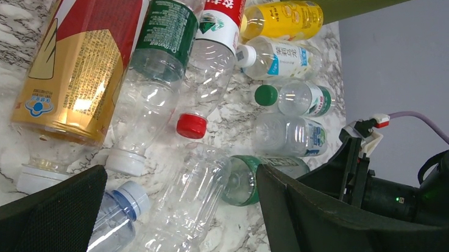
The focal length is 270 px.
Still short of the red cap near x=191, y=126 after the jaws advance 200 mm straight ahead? No
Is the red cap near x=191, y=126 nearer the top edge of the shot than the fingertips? Yes
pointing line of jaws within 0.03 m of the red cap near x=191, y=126 No
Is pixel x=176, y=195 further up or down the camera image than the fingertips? Down
